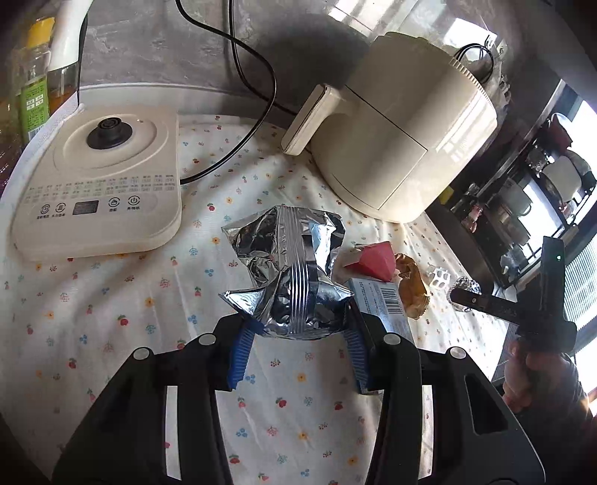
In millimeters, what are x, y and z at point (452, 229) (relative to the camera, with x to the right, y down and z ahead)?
(497, -29, 619)

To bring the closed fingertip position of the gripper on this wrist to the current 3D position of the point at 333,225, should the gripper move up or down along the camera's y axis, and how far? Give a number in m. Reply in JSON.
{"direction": "up", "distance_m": 0.042}

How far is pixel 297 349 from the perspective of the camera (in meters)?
0.164

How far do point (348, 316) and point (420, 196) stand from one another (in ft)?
0.916

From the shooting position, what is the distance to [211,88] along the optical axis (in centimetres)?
29.1

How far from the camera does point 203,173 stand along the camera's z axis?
0.219m

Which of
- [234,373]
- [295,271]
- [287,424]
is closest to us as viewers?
[234,373]

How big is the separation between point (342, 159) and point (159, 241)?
0.793 feet

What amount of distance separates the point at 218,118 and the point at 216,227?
0.652 feet

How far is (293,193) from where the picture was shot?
0.901ft

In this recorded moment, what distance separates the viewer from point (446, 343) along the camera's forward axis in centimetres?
23.8

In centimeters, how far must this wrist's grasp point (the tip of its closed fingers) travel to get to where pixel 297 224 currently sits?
4.6

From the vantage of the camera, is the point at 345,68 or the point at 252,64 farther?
the point at 345,68

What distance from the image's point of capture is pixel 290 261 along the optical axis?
0.323ft

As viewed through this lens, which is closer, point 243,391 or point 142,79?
point 243,391

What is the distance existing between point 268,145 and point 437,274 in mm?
315

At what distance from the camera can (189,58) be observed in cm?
23.3

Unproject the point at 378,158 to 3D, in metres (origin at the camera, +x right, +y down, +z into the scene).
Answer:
(0.098, -0.098, 0.256)

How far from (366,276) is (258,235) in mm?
144

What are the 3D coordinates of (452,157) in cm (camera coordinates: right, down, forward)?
(21.1, -11.0, 24.7)

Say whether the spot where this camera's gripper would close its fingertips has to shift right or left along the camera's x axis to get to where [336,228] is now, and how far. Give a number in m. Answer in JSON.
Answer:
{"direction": "right", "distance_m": 0.021}

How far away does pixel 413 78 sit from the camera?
18.9 centimetres

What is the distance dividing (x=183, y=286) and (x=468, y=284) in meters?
0.319

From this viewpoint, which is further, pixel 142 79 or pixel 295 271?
pixel 142 79

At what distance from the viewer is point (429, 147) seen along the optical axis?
0.751 ft

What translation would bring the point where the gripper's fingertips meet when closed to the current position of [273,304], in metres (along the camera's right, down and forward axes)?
(-0.010, -0.008, -0.041)

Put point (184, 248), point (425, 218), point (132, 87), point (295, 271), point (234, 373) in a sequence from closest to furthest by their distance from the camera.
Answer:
1. point (234, 373)
2. point (295, 271)
3. point (184, 248)
4. point (132, 87)
5. point (425, 218)
